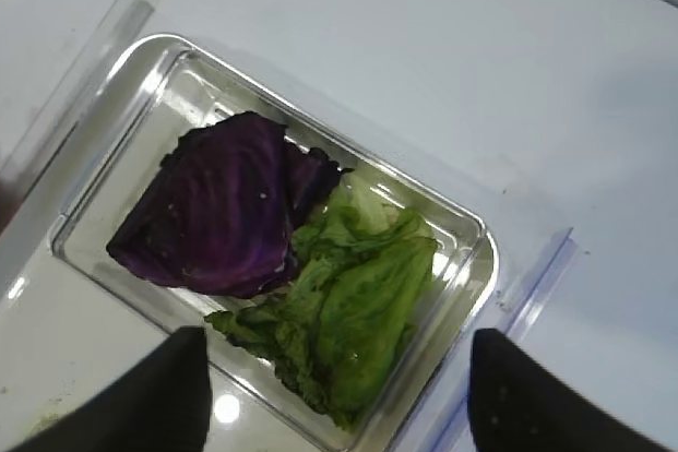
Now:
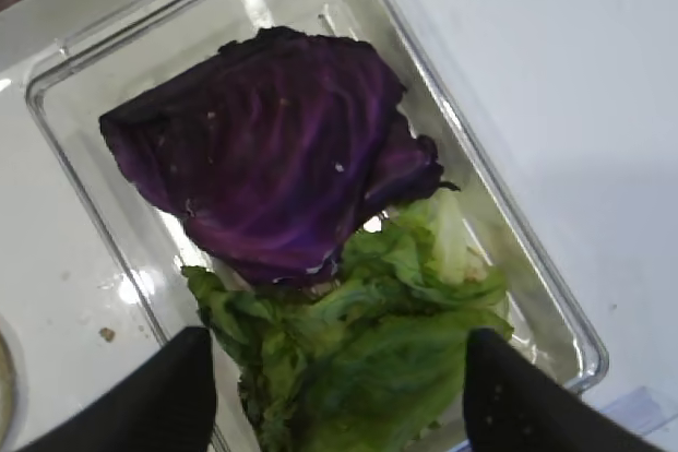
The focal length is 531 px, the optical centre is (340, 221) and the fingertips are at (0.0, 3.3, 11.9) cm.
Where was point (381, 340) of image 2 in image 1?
[343, 289]
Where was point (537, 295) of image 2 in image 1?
[443, 211]
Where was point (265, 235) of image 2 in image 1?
[239, 262]
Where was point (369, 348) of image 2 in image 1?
[338, 298]
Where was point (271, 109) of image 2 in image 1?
[203, 182]
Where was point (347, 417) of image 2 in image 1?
[350, 352]
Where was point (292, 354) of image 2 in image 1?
[295, 331]
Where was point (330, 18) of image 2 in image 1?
[223, 107]
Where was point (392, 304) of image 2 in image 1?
[343, 264]
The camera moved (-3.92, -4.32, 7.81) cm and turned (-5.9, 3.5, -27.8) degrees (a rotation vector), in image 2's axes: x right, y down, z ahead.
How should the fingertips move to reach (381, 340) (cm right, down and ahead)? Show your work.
Match in image 1: (343, 289)
Lens distortion: small
With the camera's turn undone = (343, 289) rotated by (5.9, -3.5, 27.8) degrees = (293, 222)
Shift in y = 222 - 340 = -118 px
Pixels from centre = 222 - 221 = 1 px
Depth = (focal length * move down - pixels from centre * move ahead) / shift = (531 * (-4.32) - 1 * 7.81) / (-118) = (-2293.92 - 7.81) / (-118) = -2301.73 / (-118) = 19.5 cm
Right of the camera = (x - centre x) * depth / focal length = (381 - 340) * 19.5 / 531 = 1.5 cm
Down from the camera = (y - centre y) * depth / focal length = (340 - 221) * 19.5 / 531 = 4.4 cm
From the fingertips = (right, down, depth) - fingertips = (1.5, 4.4, 19.5) - (0.0, 3.3, 11.9) = (1.5, 1.1, 7.6) cm
Between the fingers? no
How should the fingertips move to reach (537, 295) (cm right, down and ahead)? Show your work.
Match in image 1: (443, 211)
Lens distortion: small
With the camera's turn undone = (443, 211) rotated by (5.9, -3.5, 27.8) degrees = (417, 200)
Shift in x = 417 - 537 = -120 px
Pixels from centre = 417 - 340 = 77 px
Depth = (focal length * move right - pixels from centre * move ahead) / shift = (531 * (-3.92) - 77 * 7.81) / (-120) = (-2081.52 - 601.37) / (-120) = -2682.89 / (-120) = 22.4 cm
Right of the camera = (x - centre x) * depth / focal length = (537 - 340) * 22.4 / 531 = 8.3 cm
Down from the camera = (y - centre y) * depth / focal length = (295 - 221) * 22.4 / 531 = 3.1 cm
From the fingertips = (right, down, depth) - fingertips = (8.3, 3.1, 22.4) - (0.0, 3.3, 11.9) = (8.3, -0.2, 10.5) cm
Between the fingers? no
